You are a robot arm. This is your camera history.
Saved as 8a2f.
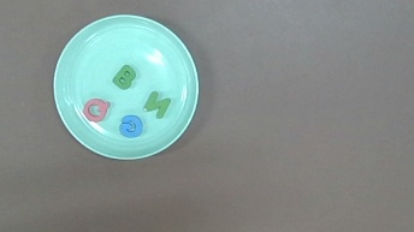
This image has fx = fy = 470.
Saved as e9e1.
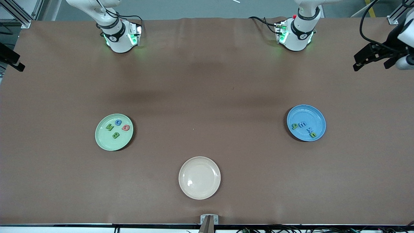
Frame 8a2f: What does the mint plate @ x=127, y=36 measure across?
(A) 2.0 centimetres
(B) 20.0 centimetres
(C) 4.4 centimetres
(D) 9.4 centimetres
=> B
